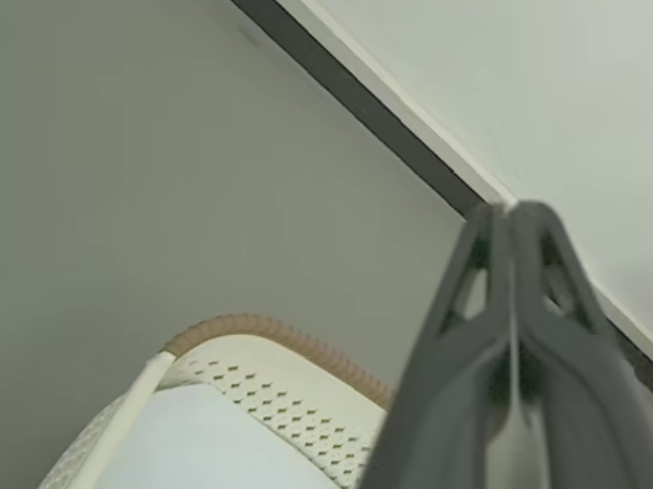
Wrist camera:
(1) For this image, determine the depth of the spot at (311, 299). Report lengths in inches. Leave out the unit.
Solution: 27.0
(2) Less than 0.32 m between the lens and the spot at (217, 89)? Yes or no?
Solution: no
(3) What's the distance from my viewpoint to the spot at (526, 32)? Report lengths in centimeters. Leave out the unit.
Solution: 66.6
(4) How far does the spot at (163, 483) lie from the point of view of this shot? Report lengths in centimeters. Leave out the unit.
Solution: 48.3
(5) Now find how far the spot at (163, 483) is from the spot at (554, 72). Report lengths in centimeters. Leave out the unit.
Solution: 49.9
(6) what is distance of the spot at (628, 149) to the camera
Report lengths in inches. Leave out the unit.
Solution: 28.2
